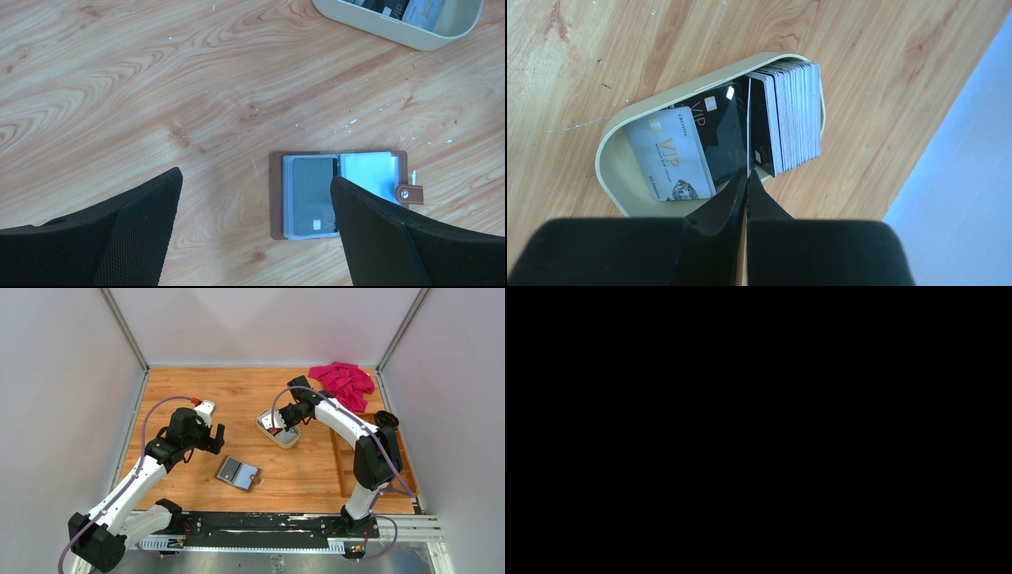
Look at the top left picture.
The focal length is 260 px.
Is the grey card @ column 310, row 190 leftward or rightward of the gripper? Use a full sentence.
For alignment with the grey card @ column 310, row 190, the direction of travel is right.
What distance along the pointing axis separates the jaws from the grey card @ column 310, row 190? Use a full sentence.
Projected onto the approach axis, the distance from the fingertips to the grey card @ column 310, row 190 comes to 6.6 cm.
